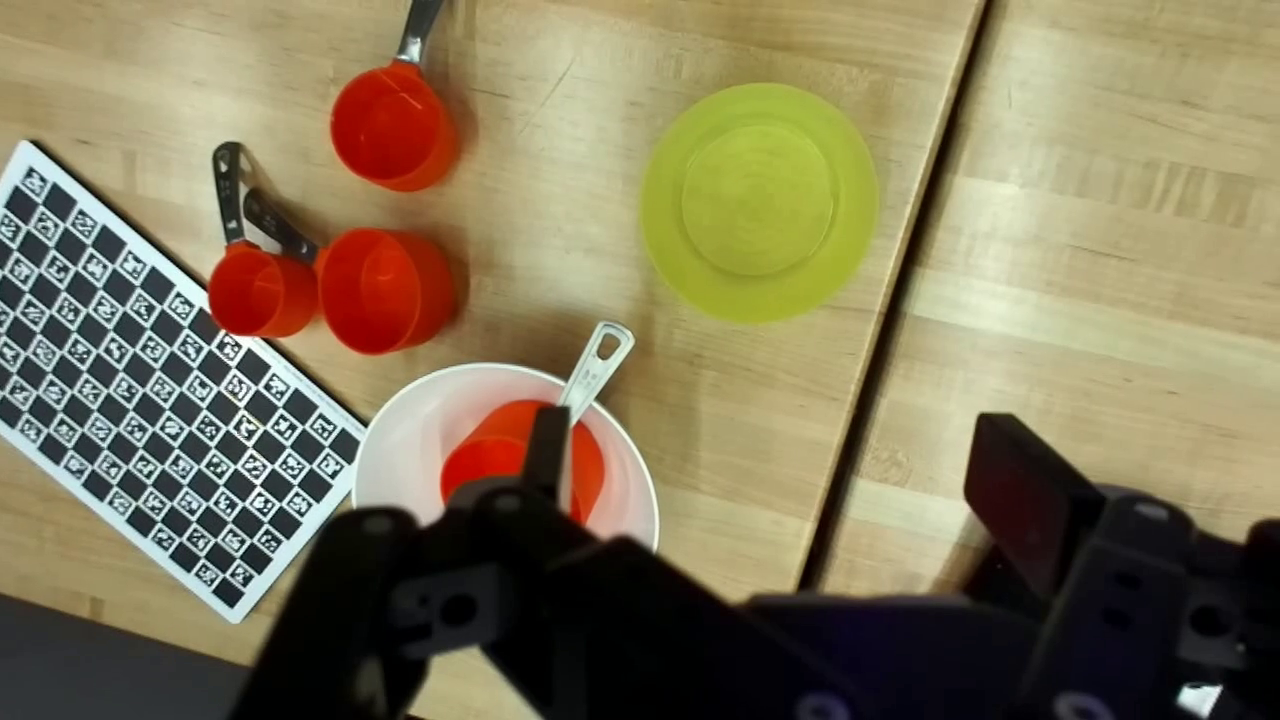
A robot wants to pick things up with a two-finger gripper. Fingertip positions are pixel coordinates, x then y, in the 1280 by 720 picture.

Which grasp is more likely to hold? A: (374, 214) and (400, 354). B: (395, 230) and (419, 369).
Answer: A

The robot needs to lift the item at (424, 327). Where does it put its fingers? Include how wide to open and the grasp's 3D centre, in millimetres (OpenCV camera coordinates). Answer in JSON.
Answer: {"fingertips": [[371, 212], [405, 355]], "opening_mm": 88, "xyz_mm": [-153, -46, 443]}

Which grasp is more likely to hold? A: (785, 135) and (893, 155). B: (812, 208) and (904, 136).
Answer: B

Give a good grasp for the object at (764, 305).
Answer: [[792, 177], [887, 111]]

